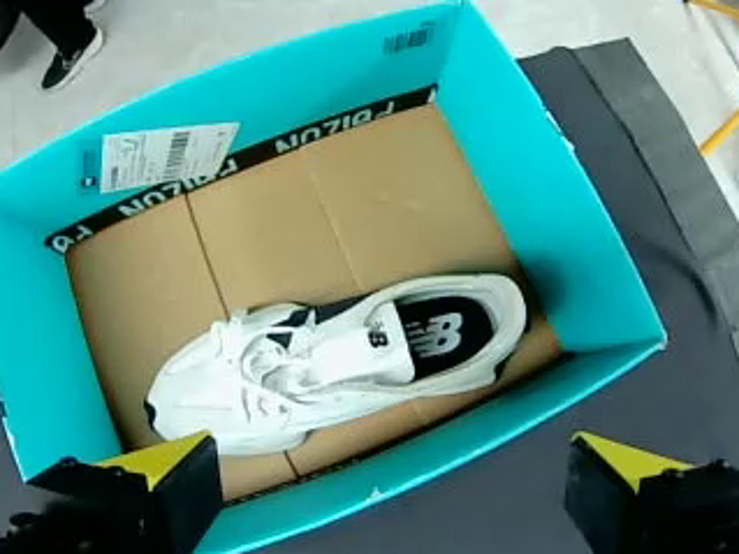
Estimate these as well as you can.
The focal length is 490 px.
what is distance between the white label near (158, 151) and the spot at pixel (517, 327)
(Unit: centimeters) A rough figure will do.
29
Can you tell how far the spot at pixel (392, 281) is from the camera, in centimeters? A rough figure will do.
42
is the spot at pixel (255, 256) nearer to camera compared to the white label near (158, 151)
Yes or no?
no
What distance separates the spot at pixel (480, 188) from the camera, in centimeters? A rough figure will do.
43
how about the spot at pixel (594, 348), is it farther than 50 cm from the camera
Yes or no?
no
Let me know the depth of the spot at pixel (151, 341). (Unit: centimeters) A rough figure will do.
40
